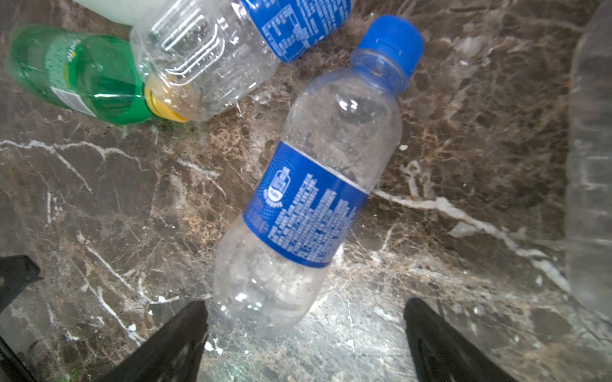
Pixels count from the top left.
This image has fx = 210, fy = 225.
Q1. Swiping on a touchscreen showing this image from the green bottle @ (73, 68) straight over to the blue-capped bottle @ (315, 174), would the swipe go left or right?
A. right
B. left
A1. A

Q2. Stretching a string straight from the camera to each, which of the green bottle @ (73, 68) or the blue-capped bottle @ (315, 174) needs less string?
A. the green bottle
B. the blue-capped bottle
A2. B

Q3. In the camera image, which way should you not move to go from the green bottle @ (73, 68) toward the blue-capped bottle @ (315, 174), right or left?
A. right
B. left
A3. B

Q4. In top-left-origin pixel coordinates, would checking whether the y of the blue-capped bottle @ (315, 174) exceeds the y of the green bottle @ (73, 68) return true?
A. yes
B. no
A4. A

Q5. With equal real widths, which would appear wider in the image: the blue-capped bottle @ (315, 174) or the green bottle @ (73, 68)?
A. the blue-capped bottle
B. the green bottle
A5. A

